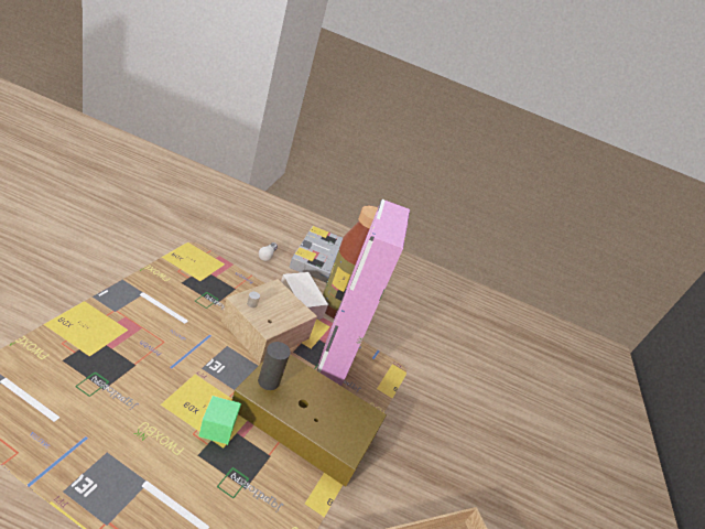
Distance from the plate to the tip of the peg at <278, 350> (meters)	0.05
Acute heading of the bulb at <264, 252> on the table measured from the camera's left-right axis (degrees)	69
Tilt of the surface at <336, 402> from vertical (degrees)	90
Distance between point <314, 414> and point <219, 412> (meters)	0.09
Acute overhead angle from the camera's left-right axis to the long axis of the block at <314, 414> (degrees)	27
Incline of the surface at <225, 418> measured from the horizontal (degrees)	1
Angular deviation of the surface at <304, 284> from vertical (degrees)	90
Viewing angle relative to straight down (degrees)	55
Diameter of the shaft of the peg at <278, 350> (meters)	0.02
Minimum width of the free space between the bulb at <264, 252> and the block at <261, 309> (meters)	0.08
